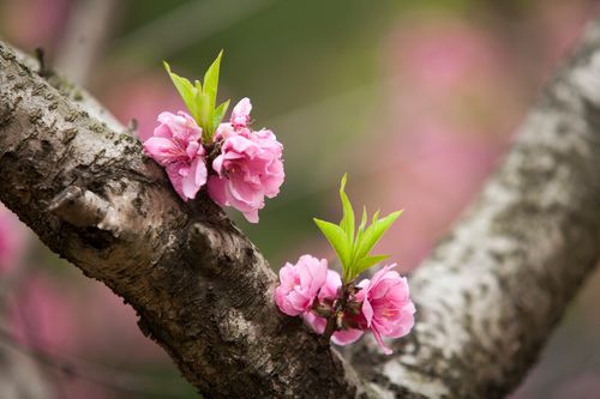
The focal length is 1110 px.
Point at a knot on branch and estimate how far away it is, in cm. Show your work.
Pixel: (84, 210)
Edges: (54, 198), (118, 225)
Size in the image = sqrt((118 - 54)^2 + (225 - 198)^2) = 69 px
Real size ≈ 2.6 cm
Depth = focal length * real size / size in the image = 1110 * 2.6 / 69 = 41.8 cm
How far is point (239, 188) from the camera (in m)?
0.444
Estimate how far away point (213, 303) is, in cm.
45.4
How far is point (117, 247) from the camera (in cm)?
42.5
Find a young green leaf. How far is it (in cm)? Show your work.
Pixel: (211, 91)
Edges: (209, 134), (221, 50)
Size in the image = sqrt((221 - 209)^2 + (134 - 50)^2) = 85 px
Real size ≈ 3.4 cm
Depth = focal length * real size / size in the image = 1110 * 3.4 / 85 = 44.4 cm
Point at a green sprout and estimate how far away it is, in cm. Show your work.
Pixel: (355, 237)
Edges: (346, 175), (357, 276)
Size in the image = sqrt((357 - 346)^2 + (276 - 175)^2) = 102 px
Real size ≈ 4.2 cm
Depth = focal length * real size / size in the image = 1110 * 4.2 / 102 = 45.7 cm
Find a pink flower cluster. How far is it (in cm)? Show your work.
Pixel: (359, 307)
Edges: (279, 285), (413, 316)
Size in the image = sqrt((413 - 279)^2 + (316 - 285)^2) = 138 px
Real size ≈ 5.8 cm
Depth = focal length * real size / size in the image = 1110 * 5.8 / 138 = 46.7 cm
